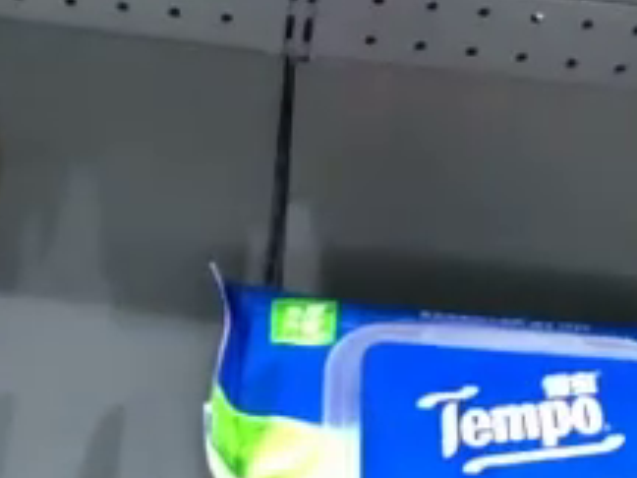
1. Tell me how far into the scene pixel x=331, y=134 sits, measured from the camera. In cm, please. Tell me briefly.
44.1 centimetres.
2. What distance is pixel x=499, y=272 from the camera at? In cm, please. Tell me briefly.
About 40.4 centimetres.
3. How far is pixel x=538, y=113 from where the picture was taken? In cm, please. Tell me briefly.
I'd estimate 46.6 centimetres.
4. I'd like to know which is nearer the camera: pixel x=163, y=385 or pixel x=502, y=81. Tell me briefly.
It's pixel x=163, y=385.
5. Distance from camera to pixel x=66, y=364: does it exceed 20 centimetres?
Yes.
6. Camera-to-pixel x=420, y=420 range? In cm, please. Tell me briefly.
Maybe 29.7 centimetres.
